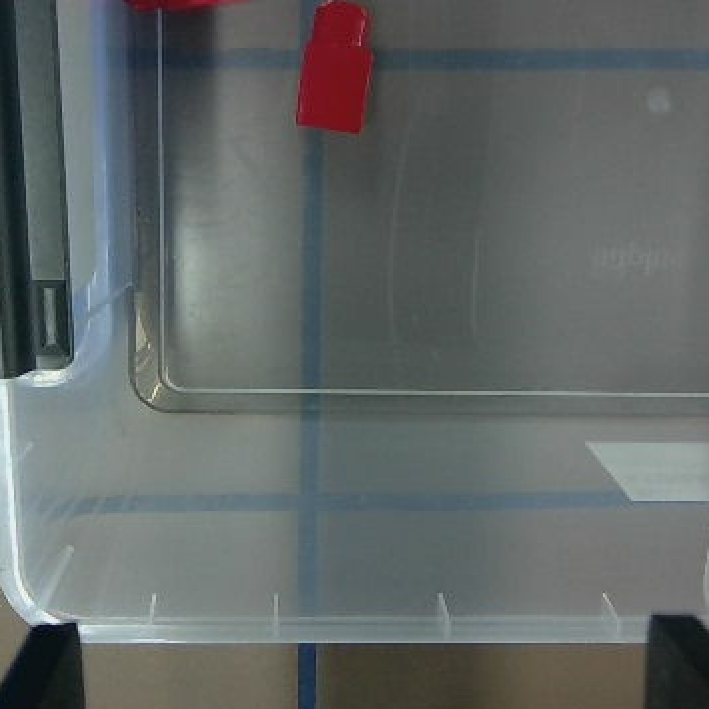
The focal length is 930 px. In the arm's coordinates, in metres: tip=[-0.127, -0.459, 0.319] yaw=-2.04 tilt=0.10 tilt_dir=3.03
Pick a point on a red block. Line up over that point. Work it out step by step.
Red block: pixel (336, 54)
Where the gripper would land: (292, 289)
Error right in the picture ~ 0.022 m
Error up in the picture ~ 0.114 m
Picture right, in the arm's axes = (cos(yaw), sin(yaw)) = (cos(-2.04), sin(-2.04)) = (-0.452, -0.892)
Picture up, in the arm's axes = (-sin(yaw), cos(yaw)) = (0.892, -0.452)
Move = error right * picture right + error up * picture up = 0.022 * (-0.452, -0.892) + 0.114 * (0.892, -0.452) = (0.092, -0.071) m
Goal = tip + move = (-0.127, -0.459) + (0.092, -0.071) = (-0.035, -0.530) m
Length of the move = sqrt(0.092**2 + (-0.071)**2) = 0.116 m
Already lined up (within 0.02 m)? 0.116 >= 0.02, so no
